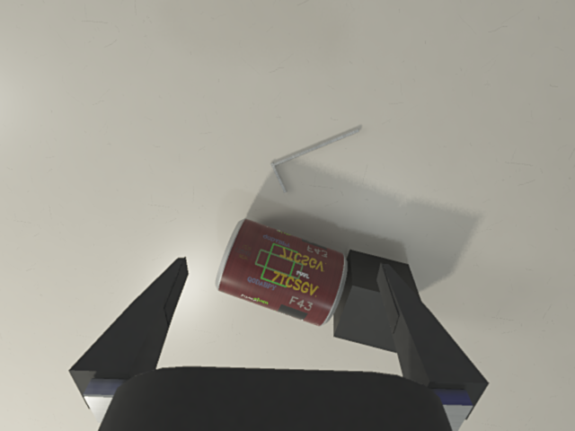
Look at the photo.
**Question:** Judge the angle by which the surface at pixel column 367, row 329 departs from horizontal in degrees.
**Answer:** 0

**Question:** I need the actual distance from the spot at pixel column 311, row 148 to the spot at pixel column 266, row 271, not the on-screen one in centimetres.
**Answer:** 11.8

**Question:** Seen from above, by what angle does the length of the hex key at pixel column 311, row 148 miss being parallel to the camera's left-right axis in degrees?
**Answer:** 24

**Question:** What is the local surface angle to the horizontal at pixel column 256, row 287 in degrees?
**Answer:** 1

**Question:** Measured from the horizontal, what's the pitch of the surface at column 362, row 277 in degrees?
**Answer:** 90

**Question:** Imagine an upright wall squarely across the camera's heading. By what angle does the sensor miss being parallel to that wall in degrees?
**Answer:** 64

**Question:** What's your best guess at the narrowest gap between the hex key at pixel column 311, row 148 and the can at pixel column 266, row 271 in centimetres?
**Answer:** 3.6

